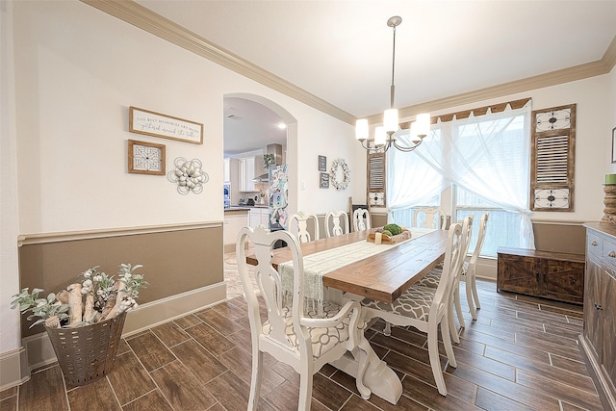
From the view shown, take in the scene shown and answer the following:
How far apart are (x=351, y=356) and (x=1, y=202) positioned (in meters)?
2.26

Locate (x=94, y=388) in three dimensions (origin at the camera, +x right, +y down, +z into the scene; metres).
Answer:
(-1.26, 1.08, 1.49)

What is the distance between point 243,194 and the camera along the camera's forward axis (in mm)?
7742

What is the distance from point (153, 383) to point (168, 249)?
106 centimetres

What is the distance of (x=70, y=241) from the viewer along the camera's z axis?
178 cm

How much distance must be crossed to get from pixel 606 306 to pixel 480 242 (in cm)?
97

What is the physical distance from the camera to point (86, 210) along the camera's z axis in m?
1.83

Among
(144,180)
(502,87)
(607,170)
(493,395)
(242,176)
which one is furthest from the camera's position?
(242,176)

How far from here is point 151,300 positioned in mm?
2178

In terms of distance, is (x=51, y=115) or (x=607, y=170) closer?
(x=51, y=115)

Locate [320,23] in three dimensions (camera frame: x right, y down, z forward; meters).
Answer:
(0.10, -1.53, 2.13)

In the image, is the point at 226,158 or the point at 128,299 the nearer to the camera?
the point at 128,299

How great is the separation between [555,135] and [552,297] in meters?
1.88

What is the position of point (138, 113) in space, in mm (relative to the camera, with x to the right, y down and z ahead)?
(-1364, -742, 2027)

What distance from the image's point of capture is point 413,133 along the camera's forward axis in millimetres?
2252

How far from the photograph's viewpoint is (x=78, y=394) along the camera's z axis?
1.45m

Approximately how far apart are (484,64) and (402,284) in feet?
9.54

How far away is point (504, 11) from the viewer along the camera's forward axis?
197 centimetres

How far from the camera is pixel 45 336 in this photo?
5.50ft

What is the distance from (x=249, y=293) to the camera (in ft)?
4.15

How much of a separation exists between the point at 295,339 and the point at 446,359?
1.22 m

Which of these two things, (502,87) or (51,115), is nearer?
(51,115)

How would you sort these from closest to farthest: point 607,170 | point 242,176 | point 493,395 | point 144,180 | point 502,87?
point 493,395 → point 144,180 → point 607,170 → point 502,87 → point 242,176
